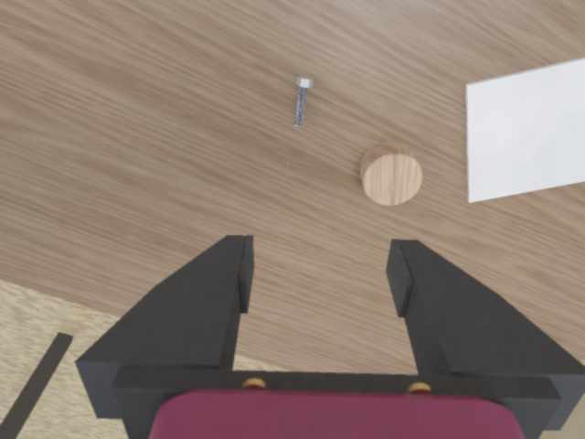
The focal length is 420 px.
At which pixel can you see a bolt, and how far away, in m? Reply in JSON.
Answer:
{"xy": [302, 98], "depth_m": 0.278}

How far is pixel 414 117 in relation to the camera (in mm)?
291

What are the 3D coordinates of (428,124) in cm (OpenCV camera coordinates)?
(9.6, -6.7, 29.3)

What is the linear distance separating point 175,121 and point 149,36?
0.06 m

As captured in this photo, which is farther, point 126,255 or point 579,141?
point 126,255

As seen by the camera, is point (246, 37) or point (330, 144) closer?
point (246, 37)

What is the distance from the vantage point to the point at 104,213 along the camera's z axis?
342 mm

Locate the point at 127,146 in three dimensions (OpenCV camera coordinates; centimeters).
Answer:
(-12.2, -5.4, 30.8)

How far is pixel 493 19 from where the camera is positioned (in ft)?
0.84

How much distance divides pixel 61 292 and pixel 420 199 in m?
0.34

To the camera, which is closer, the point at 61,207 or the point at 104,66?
the point at 104,66

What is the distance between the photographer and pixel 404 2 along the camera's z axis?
0.824 feet

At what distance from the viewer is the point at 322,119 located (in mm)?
293

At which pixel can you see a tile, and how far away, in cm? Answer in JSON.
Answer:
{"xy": [526, 131], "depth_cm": 29.0}

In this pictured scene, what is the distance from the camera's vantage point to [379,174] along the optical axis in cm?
29.1

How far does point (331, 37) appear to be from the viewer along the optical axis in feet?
0.86

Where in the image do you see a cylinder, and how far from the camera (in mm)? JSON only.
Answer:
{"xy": [390, 174], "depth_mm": 291}

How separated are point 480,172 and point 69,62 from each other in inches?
11.68

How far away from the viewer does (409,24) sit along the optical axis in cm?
25.8

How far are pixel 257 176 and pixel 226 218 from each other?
0.05 m
